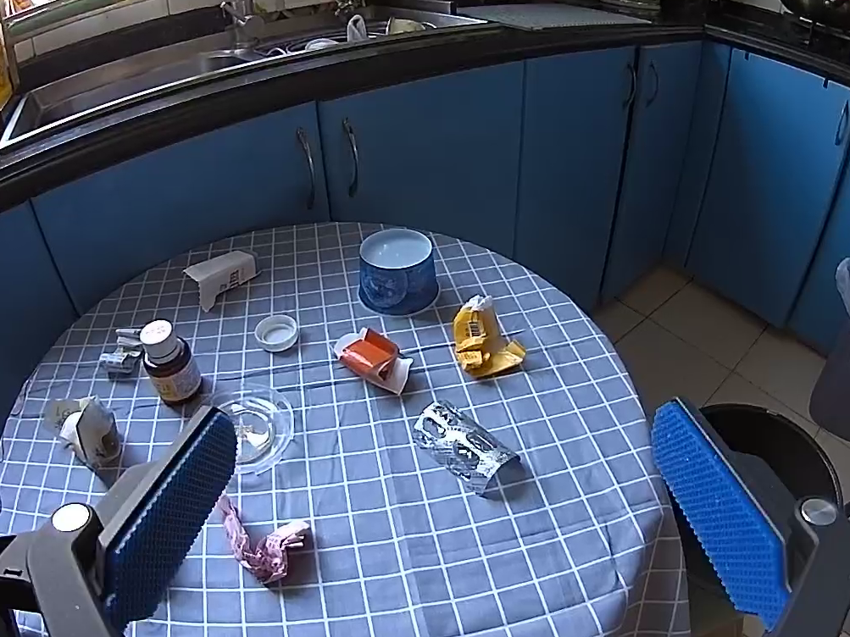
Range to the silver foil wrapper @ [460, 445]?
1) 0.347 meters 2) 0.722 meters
1) 0.347 meters
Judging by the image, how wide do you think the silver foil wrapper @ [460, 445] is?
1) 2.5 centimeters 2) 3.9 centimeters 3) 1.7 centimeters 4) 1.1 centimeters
2) 3.9 centimeters
